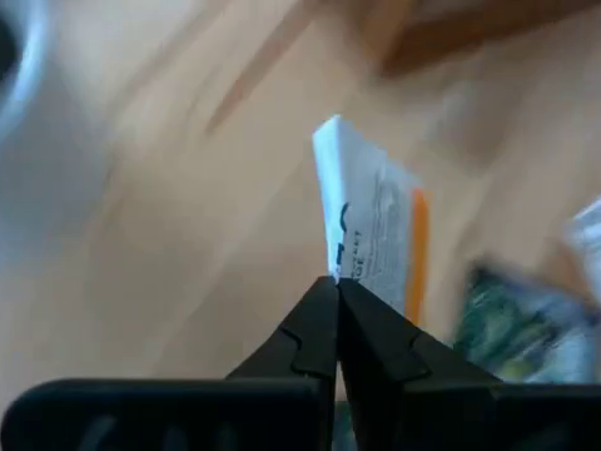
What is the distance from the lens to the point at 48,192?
0.500 ft

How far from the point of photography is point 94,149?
180 mm

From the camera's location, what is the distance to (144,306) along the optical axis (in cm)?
17.1

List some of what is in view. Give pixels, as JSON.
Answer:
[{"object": "orange-white sachet", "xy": [376, 232]}]

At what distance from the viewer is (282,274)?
186mm

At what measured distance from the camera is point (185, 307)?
0.174 m

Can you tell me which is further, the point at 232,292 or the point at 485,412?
the point at 232,292

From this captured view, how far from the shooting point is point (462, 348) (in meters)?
0.184

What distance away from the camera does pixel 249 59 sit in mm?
223

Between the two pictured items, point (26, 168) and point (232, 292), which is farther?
point (232, 292)

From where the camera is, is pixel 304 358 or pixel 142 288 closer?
pixel 304 358

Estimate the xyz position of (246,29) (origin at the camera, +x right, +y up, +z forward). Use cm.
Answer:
(-3.1, 11.1, 23.0)

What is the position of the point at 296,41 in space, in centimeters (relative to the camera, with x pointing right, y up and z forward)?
(-0.2, 10.5, 23.2)

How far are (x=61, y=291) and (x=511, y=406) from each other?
178 mm

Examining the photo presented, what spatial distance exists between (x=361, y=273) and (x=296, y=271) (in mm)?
77

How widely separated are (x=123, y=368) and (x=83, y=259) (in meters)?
0.049

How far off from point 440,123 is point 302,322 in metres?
0.188

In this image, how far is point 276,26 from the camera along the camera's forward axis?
234mm
